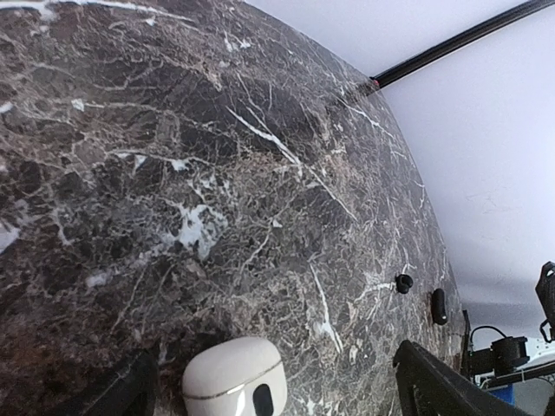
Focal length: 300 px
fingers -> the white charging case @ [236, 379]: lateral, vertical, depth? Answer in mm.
left 15, down 12 and forward 2
